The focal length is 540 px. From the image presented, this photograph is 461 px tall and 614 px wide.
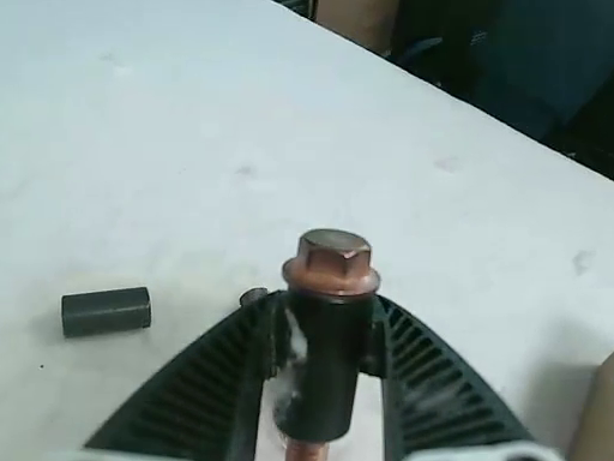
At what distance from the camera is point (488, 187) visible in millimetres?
398

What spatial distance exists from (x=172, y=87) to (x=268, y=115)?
2.91 inches

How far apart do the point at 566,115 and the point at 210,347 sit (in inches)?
17.63

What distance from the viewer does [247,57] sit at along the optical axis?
473mm

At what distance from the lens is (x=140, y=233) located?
29.5 cm

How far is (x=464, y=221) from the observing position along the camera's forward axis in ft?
1.189

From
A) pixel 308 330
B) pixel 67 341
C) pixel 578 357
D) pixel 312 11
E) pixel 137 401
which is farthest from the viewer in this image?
pixel 312 11

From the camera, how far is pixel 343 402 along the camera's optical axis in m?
0.129

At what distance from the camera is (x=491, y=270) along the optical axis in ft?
1.084

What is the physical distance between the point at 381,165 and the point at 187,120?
5.55 inches

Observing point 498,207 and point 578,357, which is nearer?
point 578,357

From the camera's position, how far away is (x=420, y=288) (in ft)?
1.004

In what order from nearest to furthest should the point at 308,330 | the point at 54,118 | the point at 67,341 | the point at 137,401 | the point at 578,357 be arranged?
the point at 137,401 → the point at 308,330 → the point at 67,341 → the point at 578,357 → the point at 54,118

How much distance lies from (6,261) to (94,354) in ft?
0.227

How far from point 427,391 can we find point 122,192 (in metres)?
0.258

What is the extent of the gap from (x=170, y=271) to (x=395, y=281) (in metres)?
0.122

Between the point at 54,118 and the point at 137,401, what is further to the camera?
the point at 54,118

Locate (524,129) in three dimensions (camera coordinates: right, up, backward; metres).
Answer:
(0.197, 0.092, -0.475)

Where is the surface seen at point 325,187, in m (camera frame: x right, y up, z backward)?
(0.012, 0.028, -0.357)

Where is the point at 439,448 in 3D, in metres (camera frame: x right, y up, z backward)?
(0.020, -0.033, -0.082)

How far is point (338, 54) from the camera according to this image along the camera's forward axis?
1.686ft

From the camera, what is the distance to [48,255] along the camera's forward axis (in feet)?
0.895

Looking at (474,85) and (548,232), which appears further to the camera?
(474,85)
